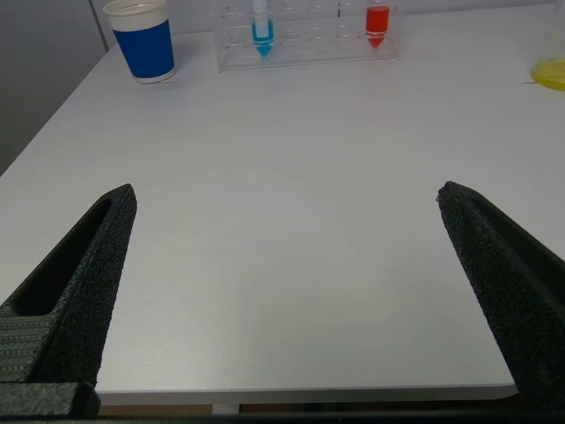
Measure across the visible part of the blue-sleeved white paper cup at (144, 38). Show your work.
Actual size: about 6.6 cm
Edges: (118, 43), (170, 34)
Size in pixels = sqrt((170 - 118)^2 + (43 - 34)^2) = 53 px
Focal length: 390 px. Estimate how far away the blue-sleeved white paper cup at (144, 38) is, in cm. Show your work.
Depth = focal length * actual size / size in pixels = 390 * 6.6 / 53 = 48.6 cm
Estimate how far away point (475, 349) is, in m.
0.210
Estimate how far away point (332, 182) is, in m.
0.326
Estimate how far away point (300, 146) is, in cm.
36.9
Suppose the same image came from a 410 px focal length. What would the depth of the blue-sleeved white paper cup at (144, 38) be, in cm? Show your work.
Depth = focal length * actual size / size in pixels = 410 * 6.6 / 53 = 51.1 cm
